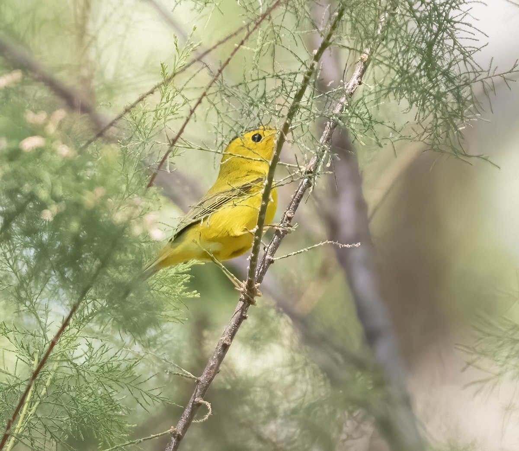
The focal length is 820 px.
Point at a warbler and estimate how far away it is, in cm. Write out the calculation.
Position in the image: (225, 206)
Edges: (147, 277), (277, 131)
Apparent size = sqrt((277 - 147)**2 + (277 - 131)**2) = 195 px
True size ~ 9.8 cm
Depth = focal length * true size / apparent size = 820 * 9.8 / 195 = 41.2 cm
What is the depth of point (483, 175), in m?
0.538
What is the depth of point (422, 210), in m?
0.545
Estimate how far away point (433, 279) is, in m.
0.533
